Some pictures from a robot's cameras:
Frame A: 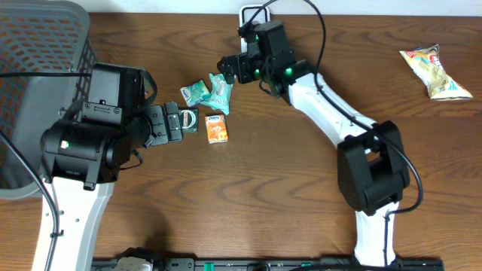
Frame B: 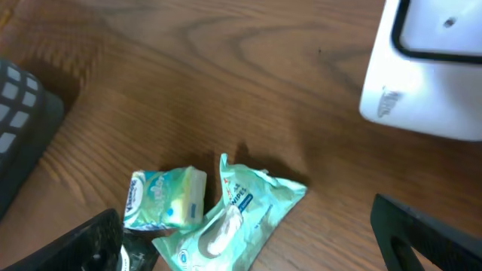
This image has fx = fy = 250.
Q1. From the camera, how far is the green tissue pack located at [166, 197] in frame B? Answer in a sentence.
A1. It's roughly 216 millimeters from the lens.

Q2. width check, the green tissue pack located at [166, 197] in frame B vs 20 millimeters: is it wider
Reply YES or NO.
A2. YES

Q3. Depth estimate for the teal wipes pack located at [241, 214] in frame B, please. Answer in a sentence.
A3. I'd estimate 180 millimeters.

